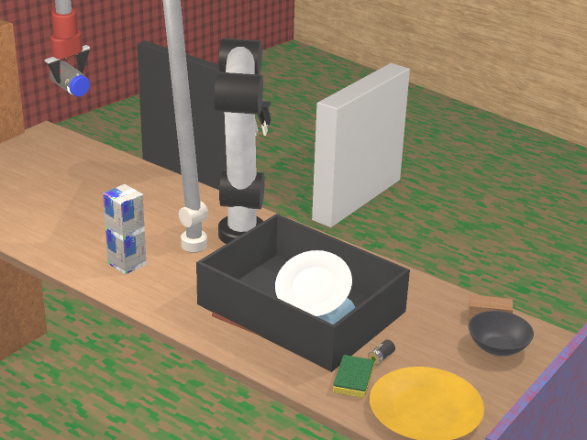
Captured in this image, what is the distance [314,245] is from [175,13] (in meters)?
0.655

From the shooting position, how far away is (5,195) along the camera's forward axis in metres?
2.975

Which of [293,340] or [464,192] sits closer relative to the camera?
[293,340]

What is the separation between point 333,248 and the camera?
2.602 m

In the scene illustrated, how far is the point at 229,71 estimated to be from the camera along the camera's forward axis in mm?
2627

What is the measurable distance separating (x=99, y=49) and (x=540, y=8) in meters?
2.129

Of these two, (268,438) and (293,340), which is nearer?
(293,340)

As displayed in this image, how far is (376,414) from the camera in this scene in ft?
7.185

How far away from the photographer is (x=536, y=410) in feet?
6.867

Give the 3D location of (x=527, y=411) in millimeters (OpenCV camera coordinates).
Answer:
(451, 368, 2047)

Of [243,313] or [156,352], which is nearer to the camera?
[243,313]

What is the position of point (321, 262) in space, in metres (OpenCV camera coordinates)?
(0.065, 0.100, 2.480)

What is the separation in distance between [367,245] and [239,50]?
1.639 meters

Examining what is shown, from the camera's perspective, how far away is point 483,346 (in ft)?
7.779

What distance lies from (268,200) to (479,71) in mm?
1485

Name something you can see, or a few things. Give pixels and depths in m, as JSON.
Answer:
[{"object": "plate", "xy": [426, 403], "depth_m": 2.249}, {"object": "battery", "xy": [382, 351], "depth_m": 2.358}]

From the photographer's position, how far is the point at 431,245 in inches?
168.97

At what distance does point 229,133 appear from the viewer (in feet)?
8.526
